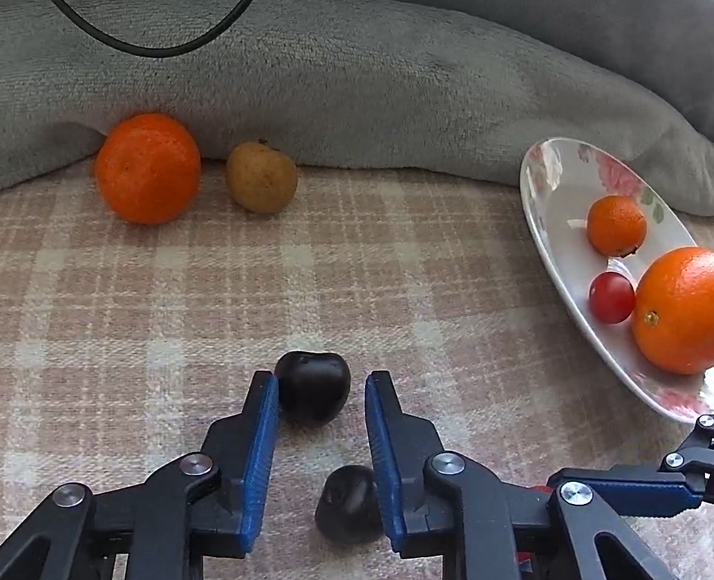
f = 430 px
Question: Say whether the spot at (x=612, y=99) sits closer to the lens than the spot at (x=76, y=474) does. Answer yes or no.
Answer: no

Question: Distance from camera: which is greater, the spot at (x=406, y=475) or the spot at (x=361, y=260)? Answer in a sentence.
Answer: Between the spot at (x=406, y=475) and the spot at (x=361, y=260), the more distant from the lens is the spot at (x=361, y=260).

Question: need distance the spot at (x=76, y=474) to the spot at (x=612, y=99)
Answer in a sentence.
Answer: The vector from the spot at (x=76, y=474) to the spot at (x=612, y=99) has a length of 34.1 centimetres.

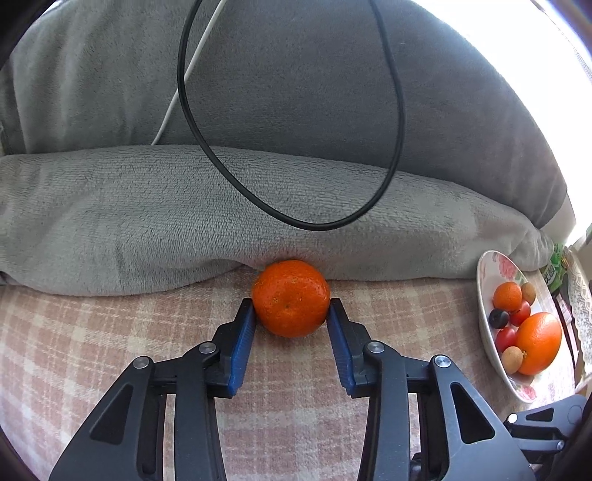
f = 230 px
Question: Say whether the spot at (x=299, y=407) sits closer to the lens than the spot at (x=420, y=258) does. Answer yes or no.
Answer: yes

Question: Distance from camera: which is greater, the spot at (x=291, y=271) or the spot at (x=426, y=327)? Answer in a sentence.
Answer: Between the spot at (x=291, y=271) and the spot at (x=426, y=327), the more distant from the lens is the spot at (x=426, y=327).

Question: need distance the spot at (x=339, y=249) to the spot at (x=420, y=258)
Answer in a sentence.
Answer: The vector from the spot at (x=339, y=249) to the spot at (x=420, y=258) has a length of 7.6 centimetres.

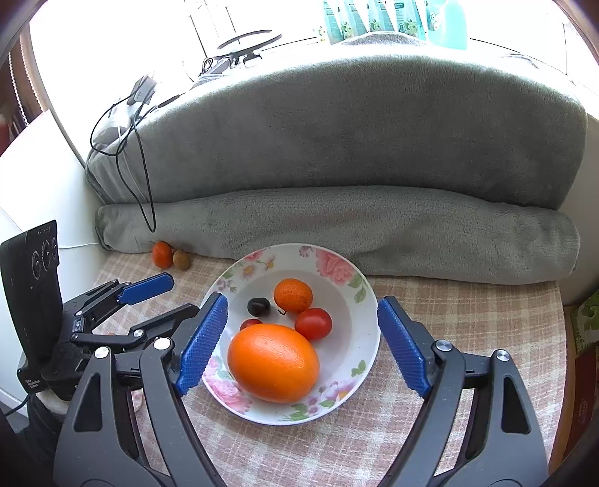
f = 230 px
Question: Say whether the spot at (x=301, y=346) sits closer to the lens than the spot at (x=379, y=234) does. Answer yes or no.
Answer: yes

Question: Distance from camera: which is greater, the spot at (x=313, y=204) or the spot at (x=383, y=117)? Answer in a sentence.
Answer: Between the spot at (x=313, y=204) and the spot at (x=383, y=117), the more distant from the lens is the spot at (x=313, y=204).

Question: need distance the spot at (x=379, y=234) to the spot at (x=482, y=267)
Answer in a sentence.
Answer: The vector from the spot at (x=379, y=234) to the spot at (x=482, y=267) has a length of 11.1 centimetres.

